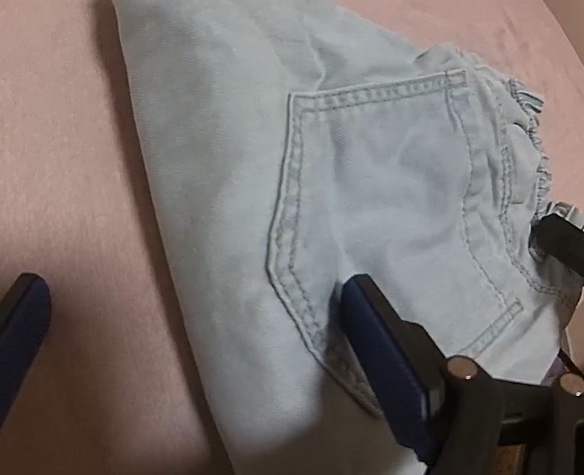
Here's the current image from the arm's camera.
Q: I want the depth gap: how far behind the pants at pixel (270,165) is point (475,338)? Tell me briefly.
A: My estimate is 2.1 in.
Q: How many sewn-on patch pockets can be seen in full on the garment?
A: Just one.
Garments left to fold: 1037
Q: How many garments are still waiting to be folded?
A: There are 1037 garments left to fold.
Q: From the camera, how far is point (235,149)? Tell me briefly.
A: 4.3 in, roughly.
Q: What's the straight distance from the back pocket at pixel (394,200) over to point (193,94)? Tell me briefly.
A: Just about 3.0 in.
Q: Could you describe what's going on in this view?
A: A light blue denim garment with visible stitching lies on a smooth pink surface. Dark gripper fingers reach in from the edges of the picture, with one over the garment near its pocket. The garment's fabric is bunched up toward the right side.
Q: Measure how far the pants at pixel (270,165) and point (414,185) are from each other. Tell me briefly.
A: The distance is about 2.4 in.
